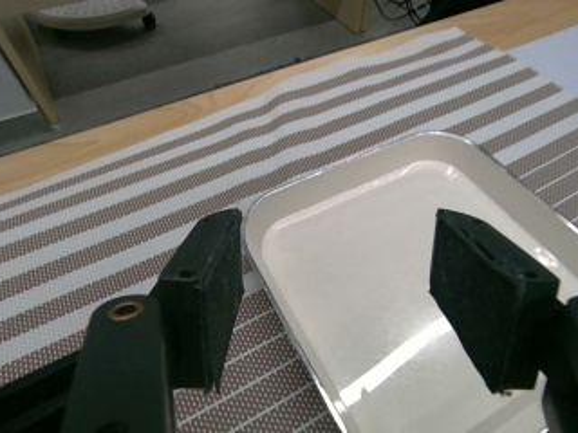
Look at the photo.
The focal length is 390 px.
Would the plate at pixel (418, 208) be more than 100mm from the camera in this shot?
Yes.
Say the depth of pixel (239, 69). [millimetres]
1380
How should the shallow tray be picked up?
Grip it firmly by its raised rim and keep it level as you lift it.
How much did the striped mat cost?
I can't tell the mat's price from a photo.
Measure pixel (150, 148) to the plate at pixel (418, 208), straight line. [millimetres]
176
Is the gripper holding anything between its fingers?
No, nothing is held.
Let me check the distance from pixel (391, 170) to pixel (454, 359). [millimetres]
114
